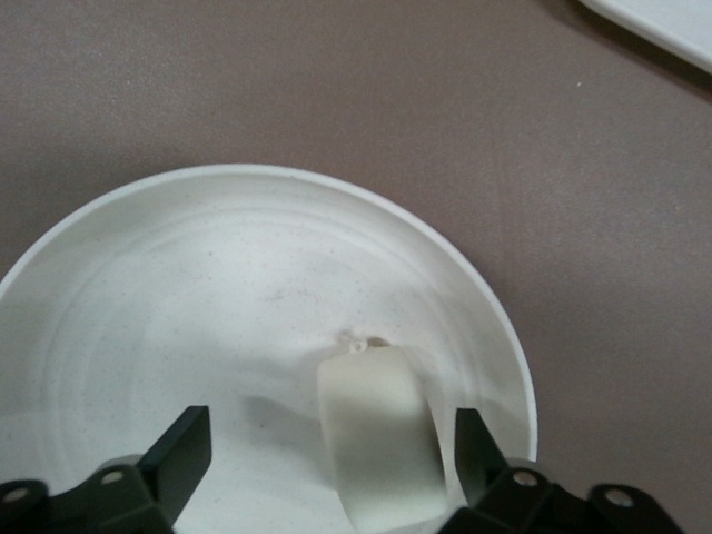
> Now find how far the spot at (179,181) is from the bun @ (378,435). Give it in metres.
0.101
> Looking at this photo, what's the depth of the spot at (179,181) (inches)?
5.2
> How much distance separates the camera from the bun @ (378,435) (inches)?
5.4
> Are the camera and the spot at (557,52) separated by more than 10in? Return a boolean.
false
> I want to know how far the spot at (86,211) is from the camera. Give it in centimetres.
13.1
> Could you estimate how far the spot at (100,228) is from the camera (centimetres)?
14.0
